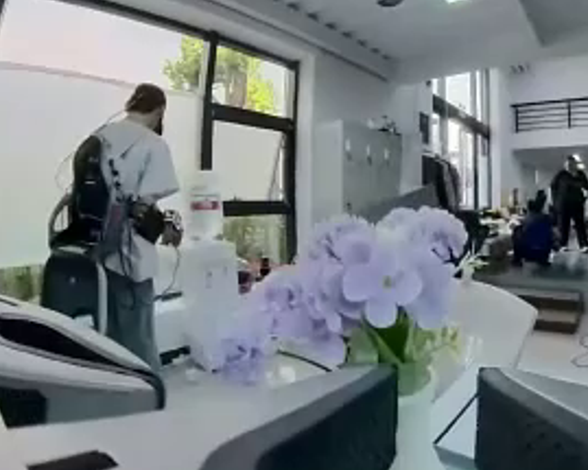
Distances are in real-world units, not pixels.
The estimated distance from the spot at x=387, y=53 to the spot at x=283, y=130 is 1.5 metres.
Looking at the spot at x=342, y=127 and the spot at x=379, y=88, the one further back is the spot at x=379, y=88.
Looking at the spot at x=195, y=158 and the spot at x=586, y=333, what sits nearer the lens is the spot at x=586, y=333.
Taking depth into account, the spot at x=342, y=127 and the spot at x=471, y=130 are 2.8 metres apart.
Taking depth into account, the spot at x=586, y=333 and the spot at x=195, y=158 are 3.5 metres apart.
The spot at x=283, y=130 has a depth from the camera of 3.4 metres.
